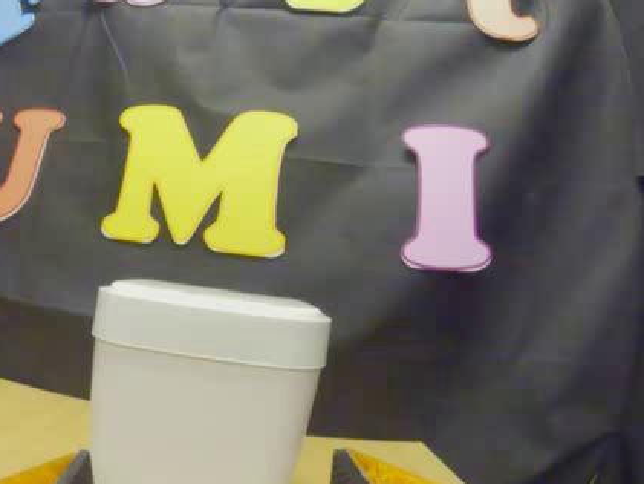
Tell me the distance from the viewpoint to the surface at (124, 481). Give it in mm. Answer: Looks like 362 millimetres.
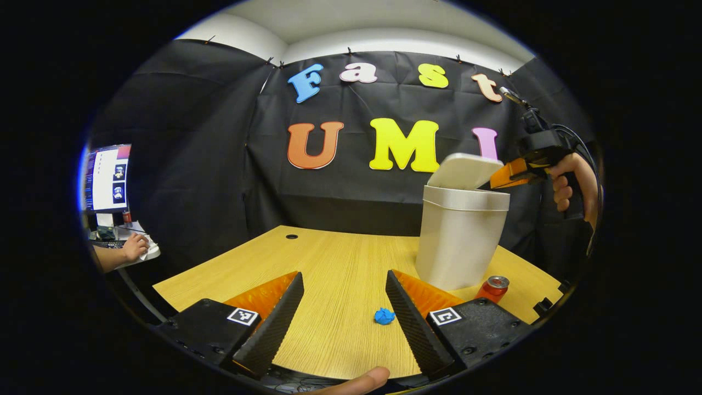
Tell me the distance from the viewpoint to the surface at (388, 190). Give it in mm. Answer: Looks like 761 millimetres.
